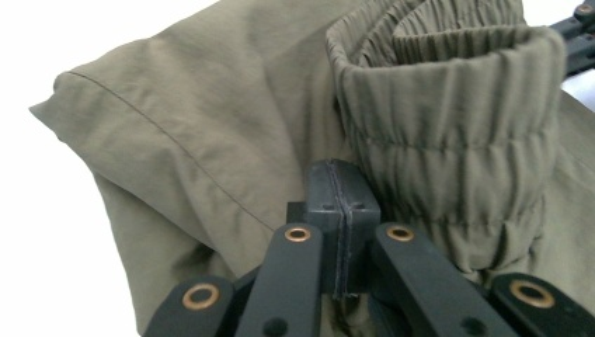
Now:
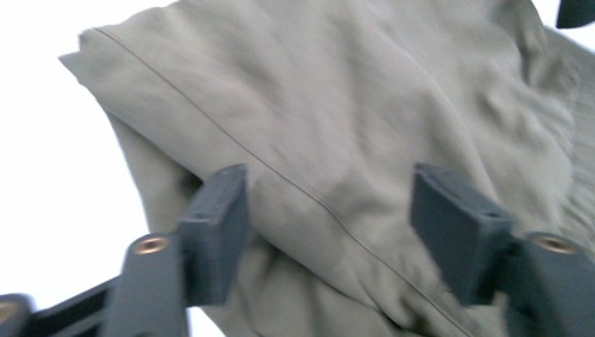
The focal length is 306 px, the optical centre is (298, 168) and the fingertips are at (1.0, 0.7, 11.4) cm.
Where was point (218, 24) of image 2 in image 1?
[205, 59]
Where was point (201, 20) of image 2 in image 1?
[187, 53]
